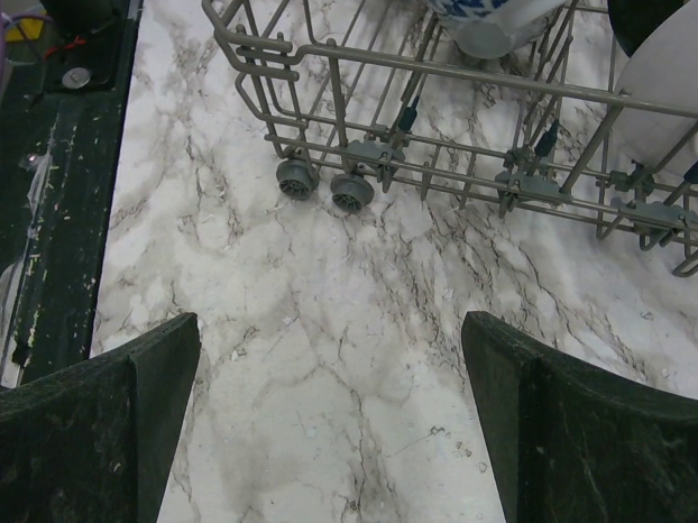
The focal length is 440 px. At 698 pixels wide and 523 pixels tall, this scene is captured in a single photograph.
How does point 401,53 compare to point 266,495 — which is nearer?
point 266,495

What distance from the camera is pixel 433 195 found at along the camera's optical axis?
1.229 ft

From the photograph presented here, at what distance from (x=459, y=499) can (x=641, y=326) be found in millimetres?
181

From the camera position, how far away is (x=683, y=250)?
0.340 m

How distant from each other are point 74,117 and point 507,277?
43.7 centimetres

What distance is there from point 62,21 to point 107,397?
20.83 inches

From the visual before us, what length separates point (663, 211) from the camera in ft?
0.864

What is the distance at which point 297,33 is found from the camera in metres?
0.474

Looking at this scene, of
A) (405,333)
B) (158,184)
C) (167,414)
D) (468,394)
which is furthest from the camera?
(158,184)

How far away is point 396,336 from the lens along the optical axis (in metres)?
0.324

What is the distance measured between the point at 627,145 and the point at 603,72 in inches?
6.50

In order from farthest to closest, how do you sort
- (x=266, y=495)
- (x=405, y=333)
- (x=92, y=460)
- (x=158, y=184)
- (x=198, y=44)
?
1. (x=198, y=44)
2. (x=158, y=184)
3. (x=405, y=333)
4. (x=266, y=495)
5. (x=92, y=460)

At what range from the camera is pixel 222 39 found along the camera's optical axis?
256 mm

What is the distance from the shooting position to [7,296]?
353mm

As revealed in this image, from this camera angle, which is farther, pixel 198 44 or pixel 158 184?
pixel 198 44

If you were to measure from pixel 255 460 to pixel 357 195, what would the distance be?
203 mm

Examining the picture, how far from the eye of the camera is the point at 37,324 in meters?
0.344

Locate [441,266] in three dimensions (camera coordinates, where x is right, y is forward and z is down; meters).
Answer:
(0.072, 0.346, 0.004)

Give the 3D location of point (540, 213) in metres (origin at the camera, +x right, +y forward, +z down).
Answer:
(0.157, 0.361, -0.039)

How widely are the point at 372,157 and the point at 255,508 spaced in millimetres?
240

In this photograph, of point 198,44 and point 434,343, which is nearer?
point 434,343

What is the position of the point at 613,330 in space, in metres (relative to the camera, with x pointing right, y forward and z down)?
(0.191, 0.316, 0.050)

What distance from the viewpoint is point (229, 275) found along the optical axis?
13.88 inches
